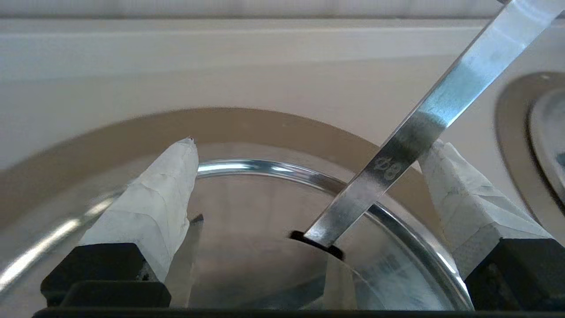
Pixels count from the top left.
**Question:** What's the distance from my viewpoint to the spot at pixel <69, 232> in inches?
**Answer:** 5 in.

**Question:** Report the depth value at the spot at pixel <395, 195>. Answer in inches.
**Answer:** 7 in.

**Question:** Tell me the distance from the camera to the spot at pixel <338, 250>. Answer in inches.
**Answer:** 6 in.

